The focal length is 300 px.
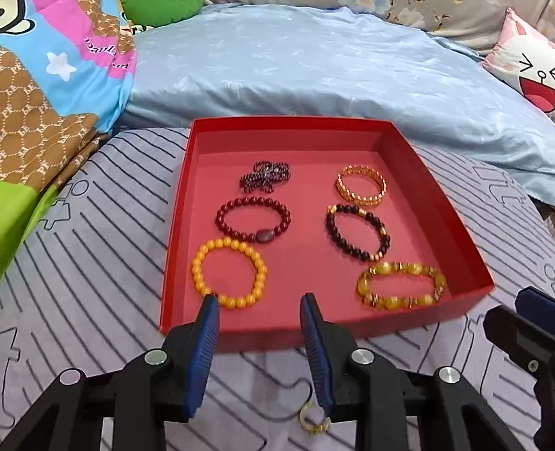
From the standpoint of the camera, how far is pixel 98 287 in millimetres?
214

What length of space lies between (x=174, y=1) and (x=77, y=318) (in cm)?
98.7

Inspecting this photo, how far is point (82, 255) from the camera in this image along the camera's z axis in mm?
231

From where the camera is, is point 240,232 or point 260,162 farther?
point 260,162

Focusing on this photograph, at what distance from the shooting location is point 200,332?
9.0 centimetres

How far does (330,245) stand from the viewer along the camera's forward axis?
0.261 m

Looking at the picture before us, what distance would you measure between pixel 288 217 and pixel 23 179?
11.82 inches

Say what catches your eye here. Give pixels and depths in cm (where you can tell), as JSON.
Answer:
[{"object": "blue quilt", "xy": [330, 71], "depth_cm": 46.9}, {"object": "gold ring", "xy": [313, 421]}, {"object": "yellow stone bracelet", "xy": [402, 286]}, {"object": "pink-and-white face pillow", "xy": [538, 67]}, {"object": "gold bangle", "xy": [361, 185]}, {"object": "dark bracelet", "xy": [359, 232]}]

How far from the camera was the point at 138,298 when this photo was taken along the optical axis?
0.214m

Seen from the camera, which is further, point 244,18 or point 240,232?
point 244,18

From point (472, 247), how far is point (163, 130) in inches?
15.36

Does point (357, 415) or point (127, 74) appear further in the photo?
point (127, 74)

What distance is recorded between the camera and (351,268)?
0.810 ft

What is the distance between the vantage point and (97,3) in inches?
16.19

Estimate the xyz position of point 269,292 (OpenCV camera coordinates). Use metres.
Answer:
(-0.006, 0.052, 0.227)

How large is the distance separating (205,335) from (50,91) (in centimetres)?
42.5

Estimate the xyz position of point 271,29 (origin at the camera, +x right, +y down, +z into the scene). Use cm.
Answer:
(-0.8, -53.2, 67.2)

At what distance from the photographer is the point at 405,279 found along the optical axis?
24.0cm
